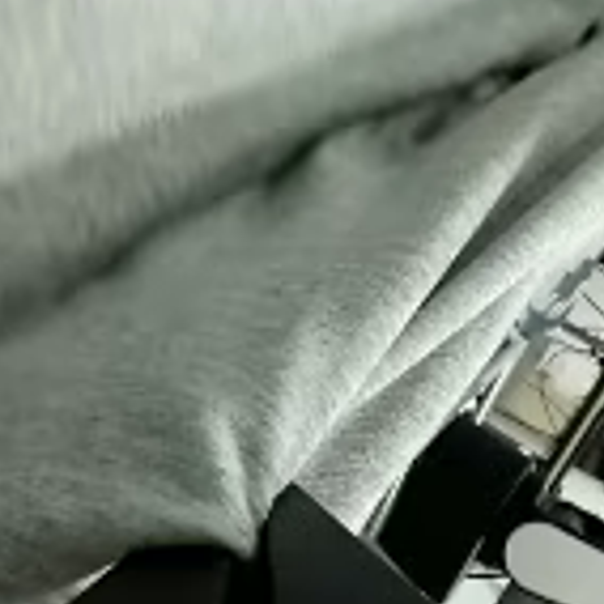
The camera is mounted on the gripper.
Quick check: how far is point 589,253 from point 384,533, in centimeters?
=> 45.9 cm.
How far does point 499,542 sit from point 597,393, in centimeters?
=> 212.6 cm.
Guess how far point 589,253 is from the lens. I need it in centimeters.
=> 112.4 cm.
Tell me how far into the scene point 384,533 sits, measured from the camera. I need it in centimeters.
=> 81.6 cm.
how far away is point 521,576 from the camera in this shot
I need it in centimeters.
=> 76.7 cm.
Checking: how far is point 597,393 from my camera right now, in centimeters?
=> 279.8 cm.
